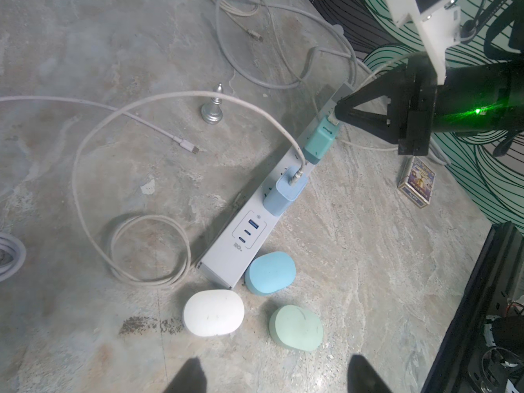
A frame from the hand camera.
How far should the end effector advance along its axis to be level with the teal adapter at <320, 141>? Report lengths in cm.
26.9 cm
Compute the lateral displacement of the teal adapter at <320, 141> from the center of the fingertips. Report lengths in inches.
2.2 in right
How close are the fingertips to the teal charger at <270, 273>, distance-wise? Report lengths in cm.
19.9 cm
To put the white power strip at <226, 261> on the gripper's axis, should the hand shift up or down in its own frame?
down
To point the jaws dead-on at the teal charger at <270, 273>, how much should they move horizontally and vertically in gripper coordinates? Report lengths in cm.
0.5 cm left, then 9.9 cm down
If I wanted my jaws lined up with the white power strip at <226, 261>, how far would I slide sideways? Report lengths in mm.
50 mm left
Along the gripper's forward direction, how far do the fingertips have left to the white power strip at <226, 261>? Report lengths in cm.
16.2 cm
